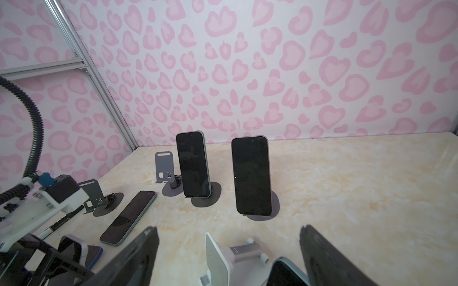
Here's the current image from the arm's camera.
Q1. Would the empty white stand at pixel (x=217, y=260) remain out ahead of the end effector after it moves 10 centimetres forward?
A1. no

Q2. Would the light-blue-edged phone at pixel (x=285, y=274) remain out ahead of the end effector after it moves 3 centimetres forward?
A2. no

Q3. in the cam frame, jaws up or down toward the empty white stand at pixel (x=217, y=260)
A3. down

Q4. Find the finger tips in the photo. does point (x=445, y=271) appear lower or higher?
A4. lower

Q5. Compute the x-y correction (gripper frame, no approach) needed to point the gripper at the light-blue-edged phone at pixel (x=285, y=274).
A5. right by 5.3 centimetres; down by 7.6 centimetres

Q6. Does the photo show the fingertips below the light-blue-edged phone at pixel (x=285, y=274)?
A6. no

